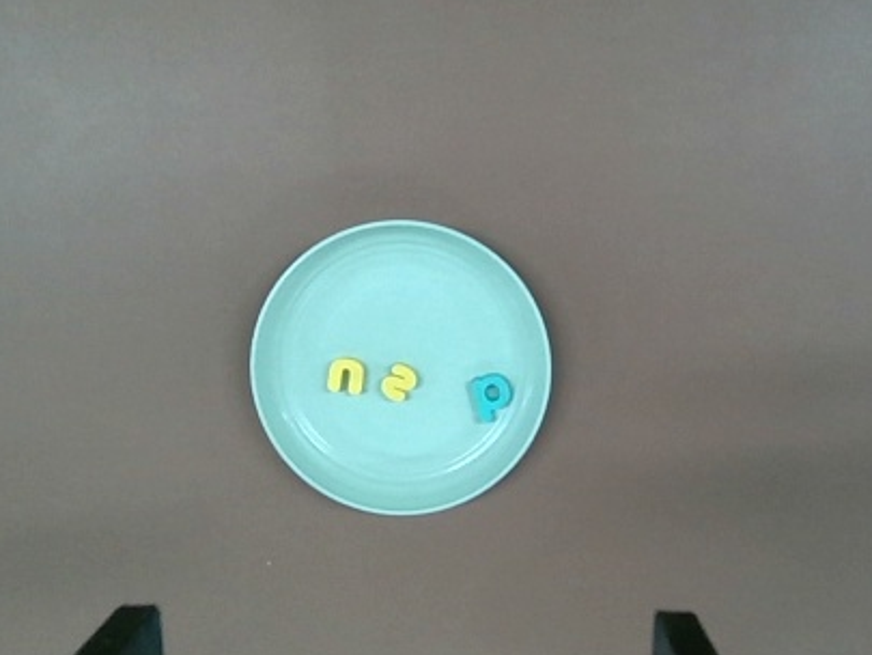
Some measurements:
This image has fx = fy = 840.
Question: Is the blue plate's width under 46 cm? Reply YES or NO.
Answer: YES

